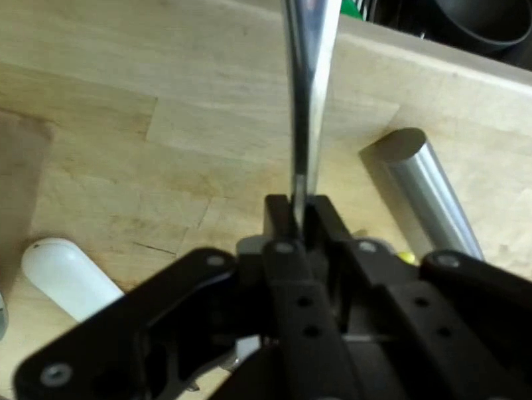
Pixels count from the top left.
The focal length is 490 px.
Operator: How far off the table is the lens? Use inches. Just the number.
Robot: 6.8
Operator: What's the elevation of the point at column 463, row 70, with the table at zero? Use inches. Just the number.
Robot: 0.0
